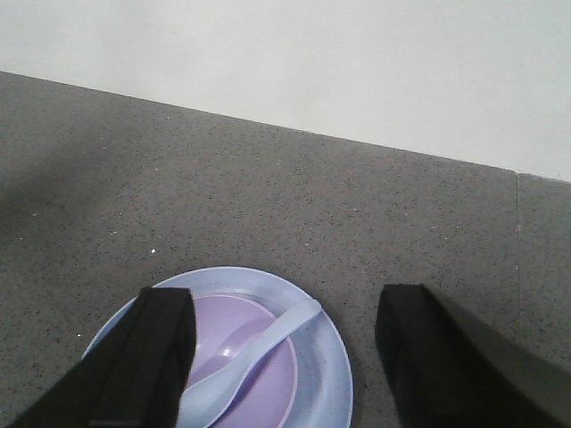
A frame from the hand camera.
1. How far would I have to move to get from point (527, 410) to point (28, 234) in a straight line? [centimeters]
56
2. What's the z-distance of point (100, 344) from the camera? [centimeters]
9
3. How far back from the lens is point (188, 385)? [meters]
0.38
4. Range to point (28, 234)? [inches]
20
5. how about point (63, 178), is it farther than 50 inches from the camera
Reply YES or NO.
NO
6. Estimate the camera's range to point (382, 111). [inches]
24
